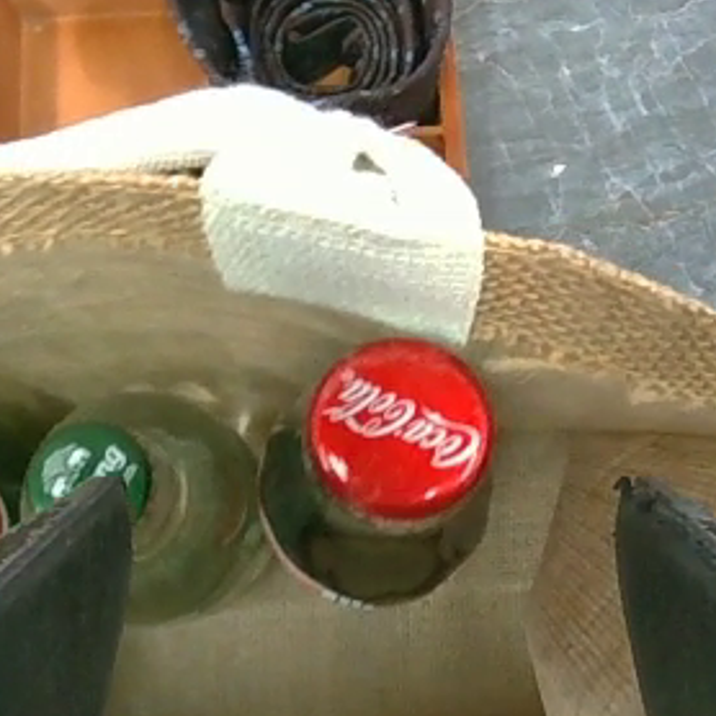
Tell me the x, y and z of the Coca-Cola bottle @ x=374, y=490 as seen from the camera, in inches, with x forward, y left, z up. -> (5.6, 0.0, -0.5)
